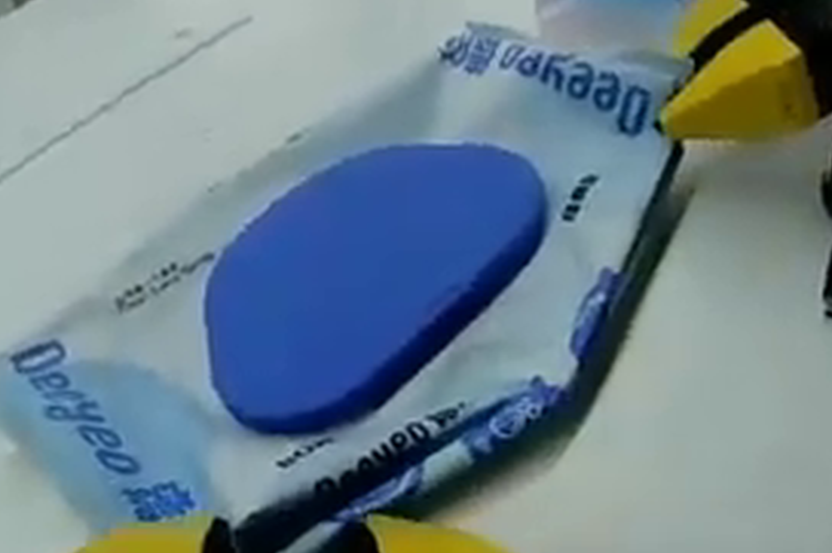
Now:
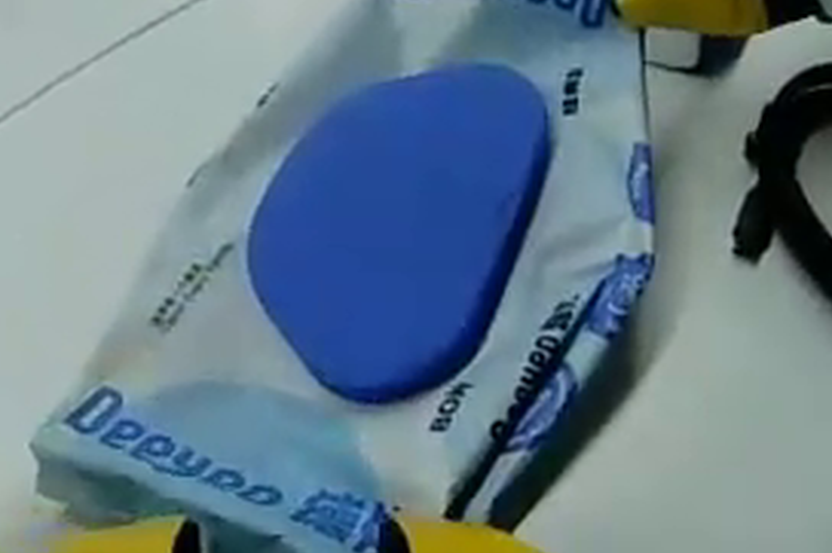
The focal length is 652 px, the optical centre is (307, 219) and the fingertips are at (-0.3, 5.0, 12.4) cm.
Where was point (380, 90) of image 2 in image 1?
[392, 151]
